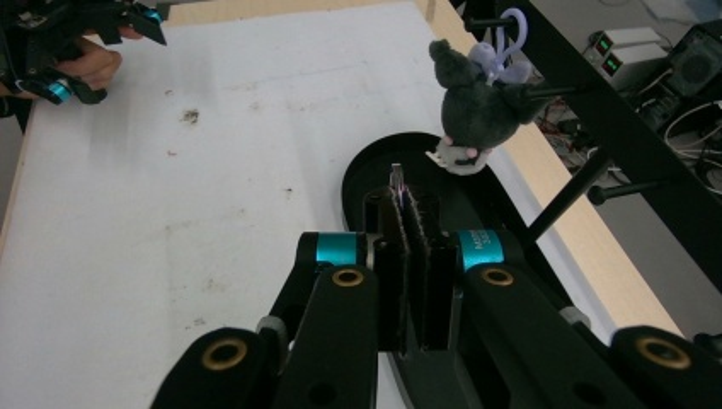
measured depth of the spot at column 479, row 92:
28 centimeters
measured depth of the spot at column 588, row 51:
147 centimeters
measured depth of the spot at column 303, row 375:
5 centimeters
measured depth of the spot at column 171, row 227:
35 centimeters
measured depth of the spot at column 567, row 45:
21 centimeters
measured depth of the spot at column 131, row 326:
30 centimeters
